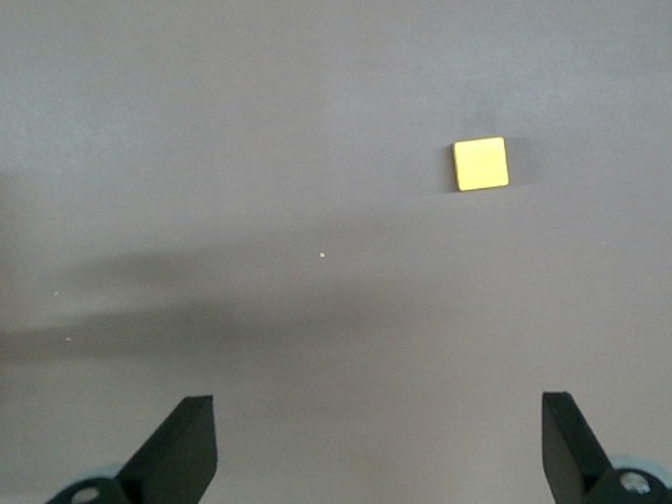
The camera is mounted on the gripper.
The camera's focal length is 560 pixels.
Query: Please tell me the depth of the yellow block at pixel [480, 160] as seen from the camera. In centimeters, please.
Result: About 57.2 centimeters.
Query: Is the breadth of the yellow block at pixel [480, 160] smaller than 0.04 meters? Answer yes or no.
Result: No.
